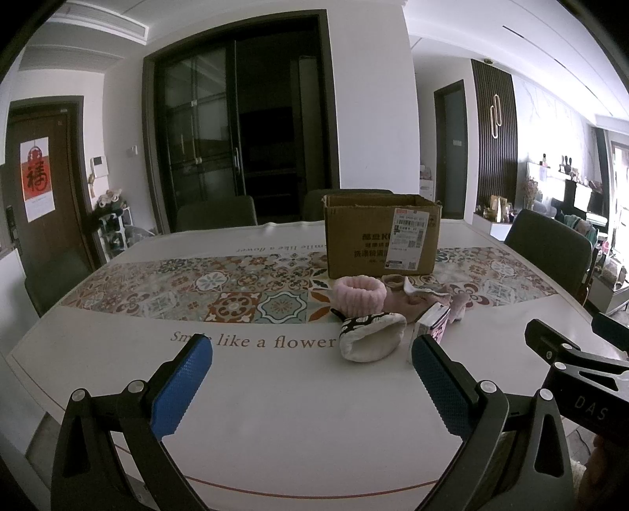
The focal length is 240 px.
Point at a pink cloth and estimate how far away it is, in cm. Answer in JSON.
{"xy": [361, 295], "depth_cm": 35.4}
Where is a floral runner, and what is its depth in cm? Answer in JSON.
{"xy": [276, 288], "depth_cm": 48.7}
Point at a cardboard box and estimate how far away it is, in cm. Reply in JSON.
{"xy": [365, 243], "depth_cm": 46.1}
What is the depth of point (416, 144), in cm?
146.0
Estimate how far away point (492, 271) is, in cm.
47.6
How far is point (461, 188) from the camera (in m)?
2.68
